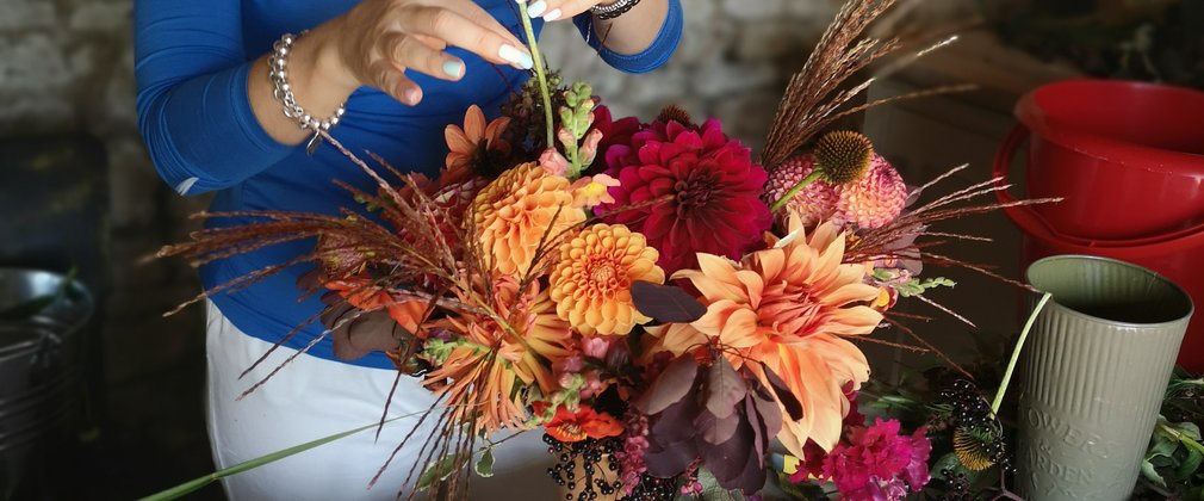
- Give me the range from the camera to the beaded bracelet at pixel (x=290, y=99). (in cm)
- I'd estimate 87.7 centimetres.
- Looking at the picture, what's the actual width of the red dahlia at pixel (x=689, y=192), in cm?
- 10.4 centimetres wide.
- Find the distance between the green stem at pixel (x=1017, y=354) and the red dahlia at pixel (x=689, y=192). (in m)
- The distance is about 0.306 metres.
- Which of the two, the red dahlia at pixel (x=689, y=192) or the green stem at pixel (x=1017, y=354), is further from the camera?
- Farther: the green stem
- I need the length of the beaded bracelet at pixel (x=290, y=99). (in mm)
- 71 millimetres, roughly.
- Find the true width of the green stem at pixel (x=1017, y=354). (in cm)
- 0.6 centimetres wide.
